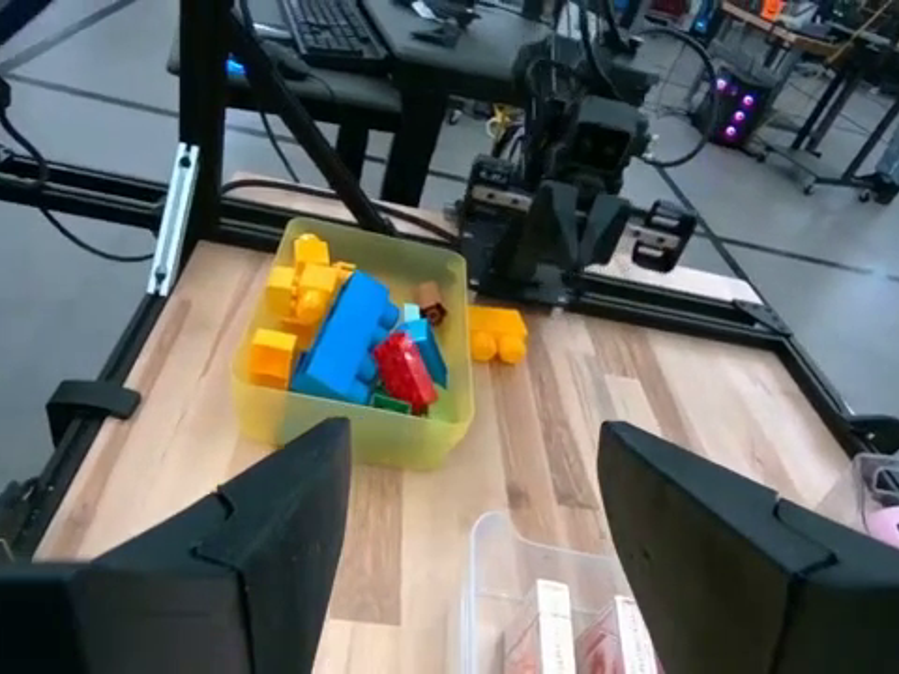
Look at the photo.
Query: Along the approach direction, how far must the gripper still advance to reach the blue block seen at column 338, row 367? Reply in plain English.
Result: Still 35.2 centimetres.
Query: Find the left/right offset of the blue block seen at column 338, row 367 relative to the tips of the gripper. Reply in plain English.
Result: Roughly 7.6 centimetres left.
